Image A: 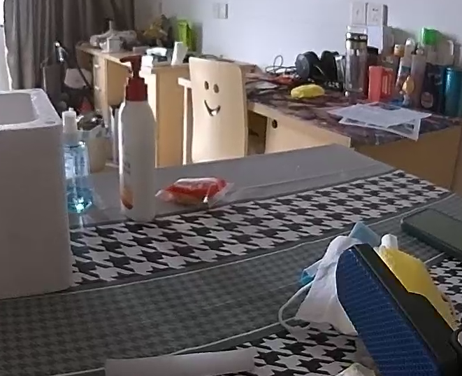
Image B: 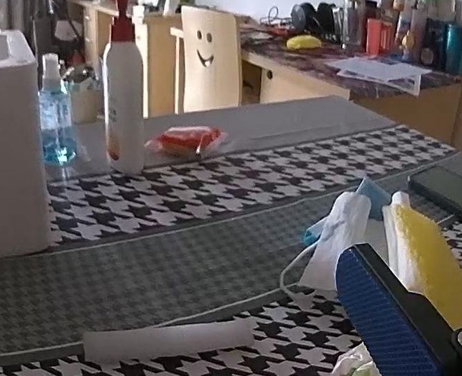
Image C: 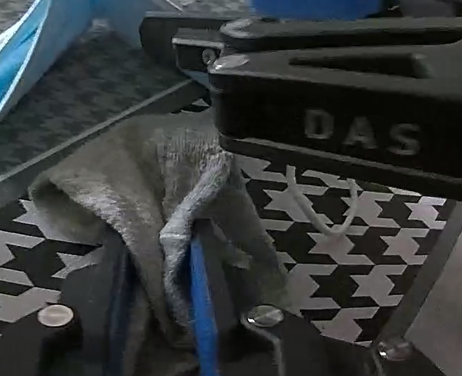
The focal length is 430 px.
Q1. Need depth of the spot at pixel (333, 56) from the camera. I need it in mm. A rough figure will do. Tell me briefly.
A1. The depth is 75 millimeters.

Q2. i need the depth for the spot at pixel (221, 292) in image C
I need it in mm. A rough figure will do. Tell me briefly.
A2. Maybe 90 millimeters.

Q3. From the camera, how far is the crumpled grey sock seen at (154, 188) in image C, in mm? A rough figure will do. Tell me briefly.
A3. The camera is 122 millimeters from the crumpled grey sock seen at (154, 188) in image C.

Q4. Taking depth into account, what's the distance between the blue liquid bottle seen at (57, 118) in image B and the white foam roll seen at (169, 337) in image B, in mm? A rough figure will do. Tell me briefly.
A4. It's about 306 millimeters.

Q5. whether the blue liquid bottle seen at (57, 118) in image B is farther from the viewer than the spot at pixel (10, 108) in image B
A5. yes

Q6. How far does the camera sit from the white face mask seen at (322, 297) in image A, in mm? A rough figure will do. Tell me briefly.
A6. The camera is 361 millimeters from the white face mask seen at (322, 297) in image A.

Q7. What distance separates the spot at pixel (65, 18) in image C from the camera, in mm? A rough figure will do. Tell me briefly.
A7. Maybe 136 millimeters.

